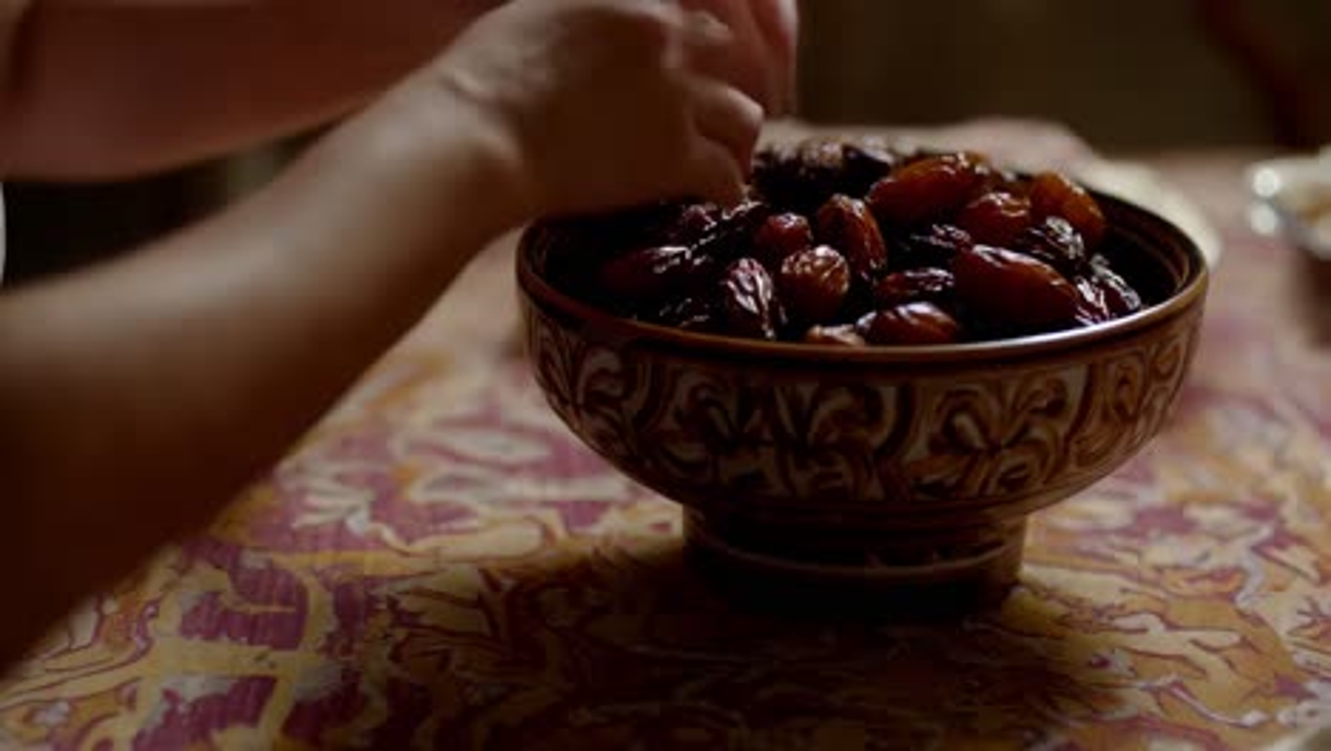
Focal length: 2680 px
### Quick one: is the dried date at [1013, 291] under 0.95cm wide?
No

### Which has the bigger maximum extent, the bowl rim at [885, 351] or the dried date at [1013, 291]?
The bowl rim

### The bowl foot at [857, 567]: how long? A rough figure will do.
10cm

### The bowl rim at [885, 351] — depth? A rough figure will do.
79cm

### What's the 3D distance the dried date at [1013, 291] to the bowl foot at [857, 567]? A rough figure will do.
10cm

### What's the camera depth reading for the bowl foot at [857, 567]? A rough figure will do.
85cm

